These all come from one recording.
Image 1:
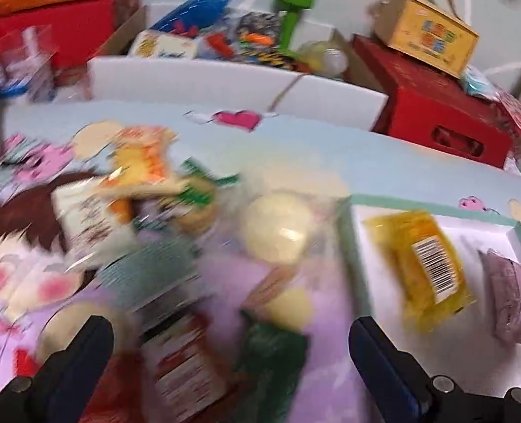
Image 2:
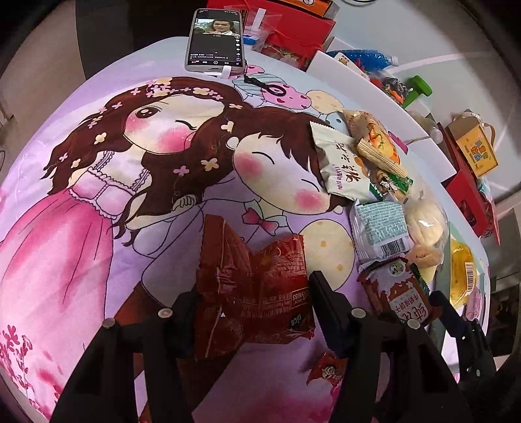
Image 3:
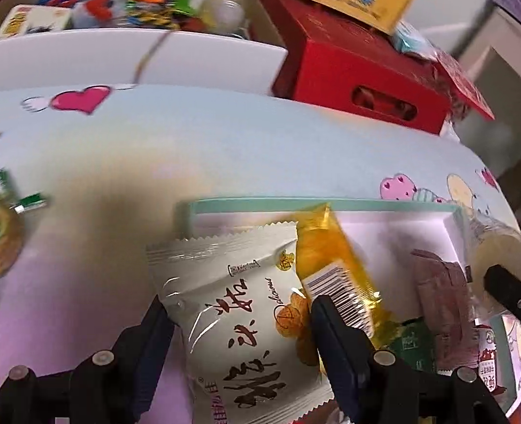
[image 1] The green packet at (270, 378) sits 17 cm from the camera.
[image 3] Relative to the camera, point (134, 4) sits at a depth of 36 cm.
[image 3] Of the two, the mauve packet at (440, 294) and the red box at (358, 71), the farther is the red box.
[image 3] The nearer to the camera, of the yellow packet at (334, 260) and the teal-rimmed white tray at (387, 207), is the yellow packet.
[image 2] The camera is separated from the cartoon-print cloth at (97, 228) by 11 cm.
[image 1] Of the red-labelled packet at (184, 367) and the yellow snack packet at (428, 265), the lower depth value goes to the red-labelled packet.
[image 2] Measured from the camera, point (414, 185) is 20 cm away.
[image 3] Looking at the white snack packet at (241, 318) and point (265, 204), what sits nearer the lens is the white snack packet at (241, 318).
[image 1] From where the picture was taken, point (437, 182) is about 37 cm away.
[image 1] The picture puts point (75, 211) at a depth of 21 cm.
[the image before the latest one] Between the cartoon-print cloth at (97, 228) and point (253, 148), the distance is 14 cm.
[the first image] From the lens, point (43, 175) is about 25 cm away.
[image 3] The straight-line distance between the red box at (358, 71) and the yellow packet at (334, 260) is 33 cm.
